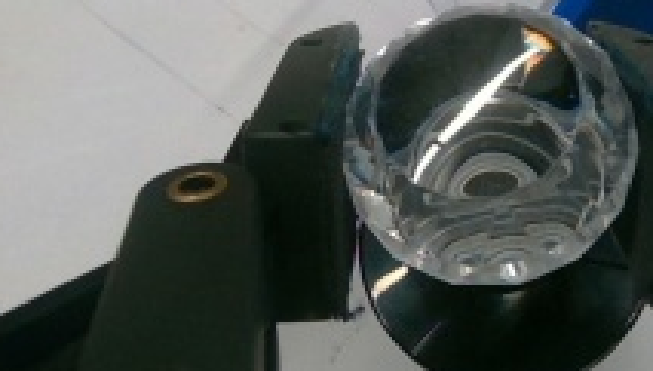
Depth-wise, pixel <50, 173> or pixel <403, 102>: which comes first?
Pixel <403, 102>
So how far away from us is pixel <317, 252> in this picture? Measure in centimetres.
About 8.8 centimeters
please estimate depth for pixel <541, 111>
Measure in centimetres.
About 9.4 centimeters
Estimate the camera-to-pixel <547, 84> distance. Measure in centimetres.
About 9.4 centimeters
